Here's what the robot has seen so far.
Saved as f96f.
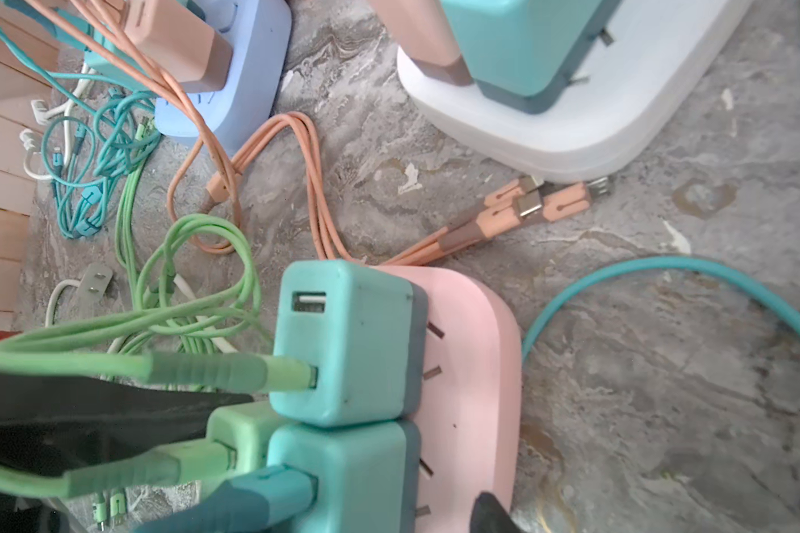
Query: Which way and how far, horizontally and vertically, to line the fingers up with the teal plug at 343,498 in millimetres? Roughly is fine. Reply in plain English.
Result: To aim the arm at the teal plug at 343,498, jog it 3 mm to the left and 9 mm up.
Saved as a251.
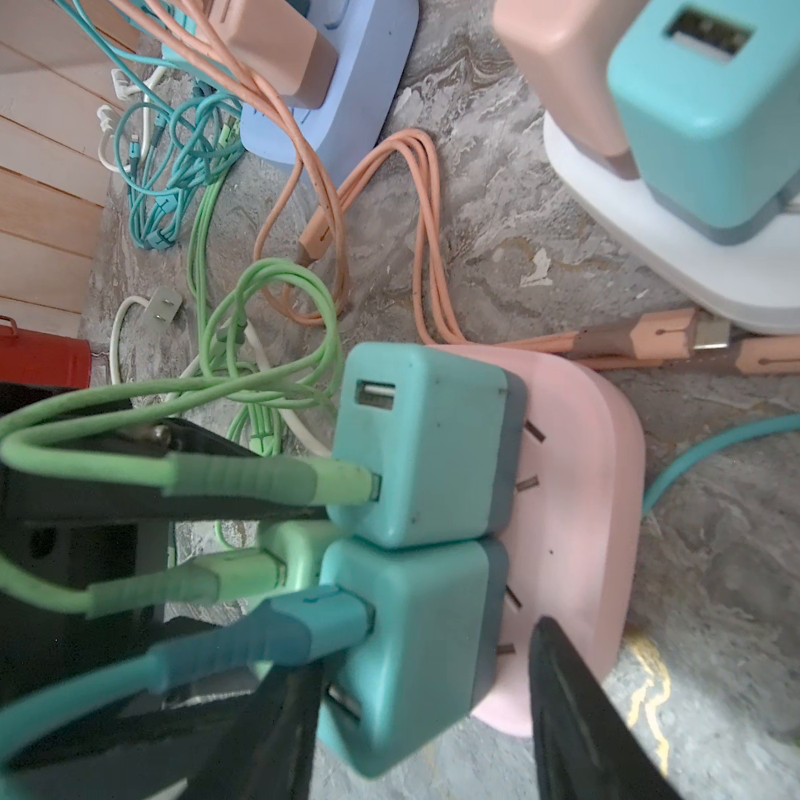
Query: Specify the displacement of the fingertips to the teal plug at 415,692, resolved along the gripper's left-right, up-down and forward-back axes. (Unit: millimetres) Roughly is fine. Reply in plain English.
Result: My fingers reach the teal plug at 415,692 once I move 1 mm to the right, 4 mm down and 7 mm back.
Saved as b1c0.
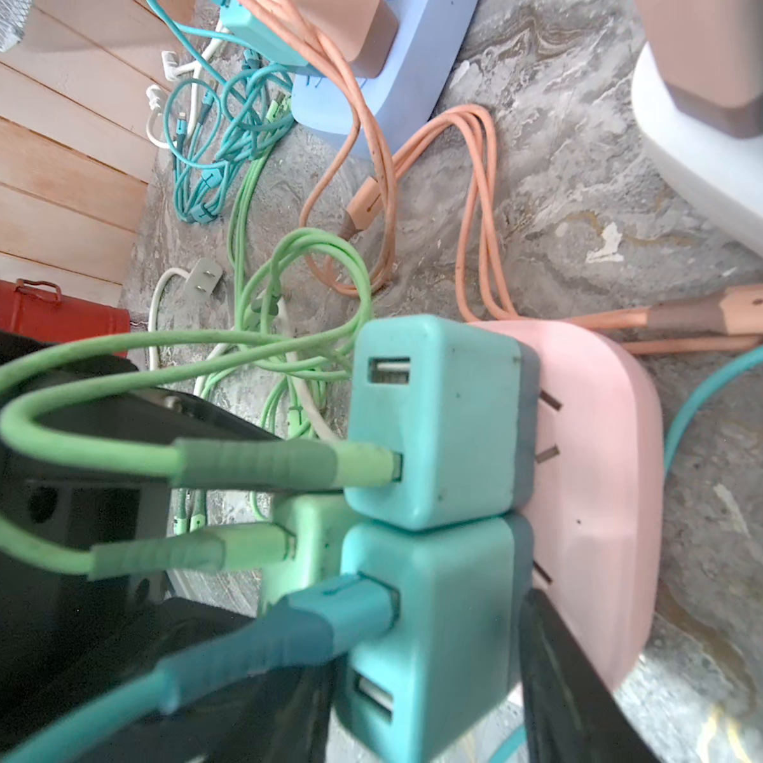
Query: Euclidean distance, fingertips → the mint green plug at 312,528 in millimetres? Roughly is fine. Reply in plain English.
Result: Right now, the mint green plug at 312,528 is 30 mm from the gripper tips.
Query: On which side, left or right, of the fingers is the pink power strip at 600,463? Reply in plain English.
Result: In this image, the pink power strip at 600,463 sits on the gripper's right.
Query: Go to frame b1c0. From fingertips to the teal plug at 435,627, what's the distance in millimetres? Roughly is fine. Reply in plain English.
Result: The gap between the jaw tips and the teal plug at 435,627 is about 17 mm.
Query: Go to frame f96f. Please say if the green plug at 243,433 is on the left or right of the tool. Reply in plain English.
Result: To grasp the green plug at 243,433, the jaws have to slide left.
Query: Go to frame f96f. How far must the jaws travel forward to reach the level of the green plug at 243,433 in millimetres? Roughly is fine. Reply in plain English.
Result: Moving straight along its axis, the tool tip reaches the level of the green plug at 243,433 after 19 mm.
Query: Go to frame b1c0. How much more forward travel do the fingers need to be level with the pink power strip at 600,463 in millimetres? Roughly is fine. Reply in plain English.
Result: Measured along the approach axis, the fingertips are short of the pink power strip at 600,463 by 22 mm.
